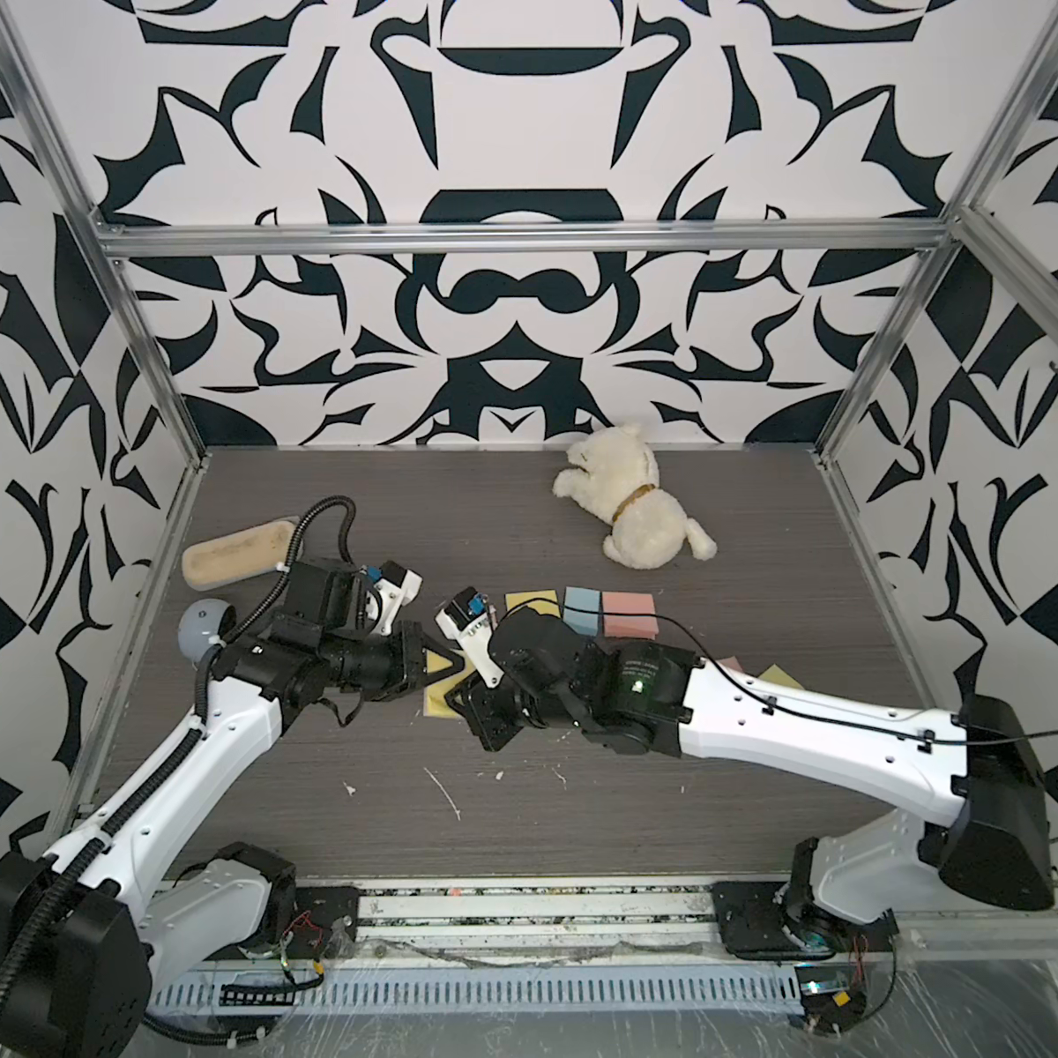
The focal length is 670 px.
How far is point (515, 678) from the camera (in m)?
0.551
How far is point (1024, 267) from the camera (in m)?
0.807
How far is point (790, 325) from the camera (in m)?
1.070
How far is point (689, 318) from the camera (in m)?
1.071
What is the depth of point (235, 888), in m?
0.602
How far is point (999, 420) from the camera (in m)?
0.866
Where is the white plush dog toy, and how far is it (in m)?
(614, 474), 1.054 m
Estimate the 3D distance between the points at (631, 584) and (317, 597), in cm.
56.3
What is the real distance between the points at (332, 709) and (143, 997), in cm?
25.8
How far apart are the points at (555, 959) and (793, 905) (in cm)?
25.8
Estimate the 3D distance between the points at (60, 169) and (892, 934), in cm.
134.9
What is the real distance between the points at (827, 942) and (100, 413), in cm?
111.6
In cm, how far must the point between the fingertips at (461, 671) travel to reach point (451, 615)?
13.7
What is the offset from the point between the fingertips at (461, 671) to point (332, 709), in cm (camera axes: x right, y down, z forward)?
-12.0, 1.0, -11.6
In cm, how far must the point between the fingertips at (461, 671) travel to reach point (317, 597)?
21.5
